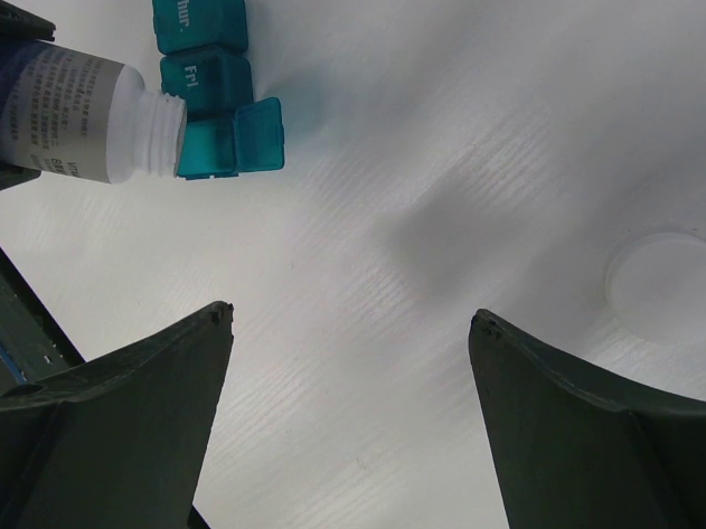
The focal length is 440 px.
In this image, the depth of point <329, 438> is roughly 244 millimeters.
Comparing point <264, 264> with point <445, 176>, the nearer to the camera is point <445, 176>.
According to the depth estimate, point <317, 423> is 246 millimeters from the camera.
